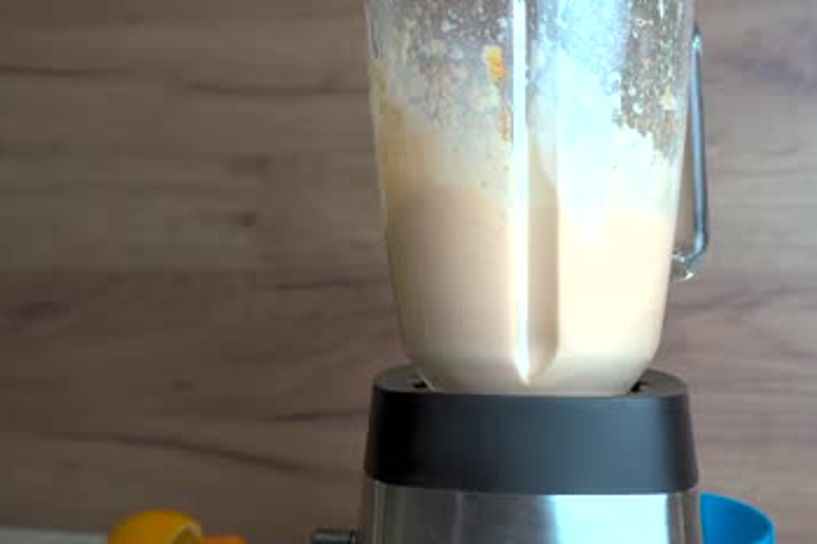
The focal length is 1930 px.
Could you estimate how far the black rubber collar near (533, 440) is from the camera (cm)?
Roughly 81.5 cm

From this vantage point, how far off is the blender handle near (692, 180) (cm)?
Roughly 99.2 cm

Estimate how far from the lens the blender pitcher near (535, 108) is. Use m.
Roughly 0.854 m

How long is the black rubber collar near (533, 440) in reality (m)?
Roughly 0.138 m

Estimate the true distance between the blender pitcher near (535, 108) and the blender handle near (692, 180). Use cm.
Roughly 17.1 cm

